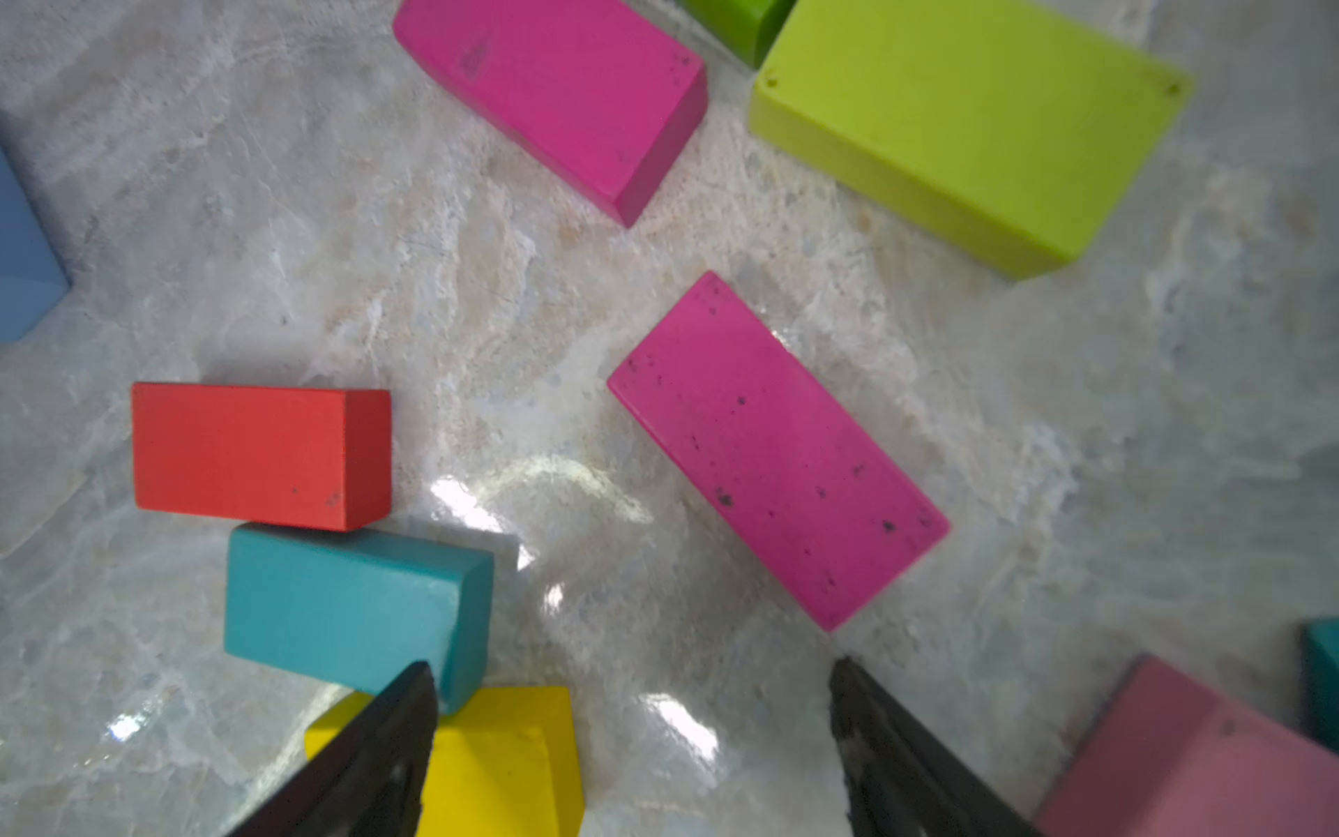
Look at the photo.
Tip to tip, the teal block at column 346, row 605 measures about 2.5 in.
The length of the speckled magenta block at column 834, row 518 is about 2.4 in.
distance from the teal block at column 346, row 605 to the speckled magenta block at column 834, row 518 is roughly 4.2 in
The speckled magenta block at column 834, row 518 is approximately 1.1 in in width.
